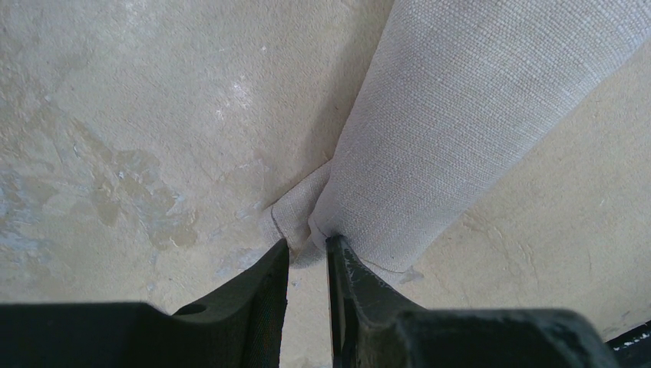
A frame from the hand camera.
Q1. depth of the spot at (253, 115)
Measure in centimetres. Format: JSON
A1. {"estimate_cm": 14}

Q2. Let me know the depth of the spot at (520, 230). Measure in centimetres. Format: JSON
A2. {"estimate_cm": 18}

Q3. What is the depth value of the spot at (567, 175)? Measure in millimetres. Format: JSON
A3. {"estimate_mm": 167}

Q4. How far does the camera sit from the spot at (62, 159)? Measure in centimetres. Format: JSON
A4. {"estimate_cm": 14}

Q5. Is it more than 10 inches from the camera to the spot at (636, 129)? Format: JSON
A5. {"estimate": false}

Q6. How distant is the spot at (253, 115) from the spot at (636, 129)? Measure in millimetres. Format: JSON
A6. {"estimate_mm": 179}

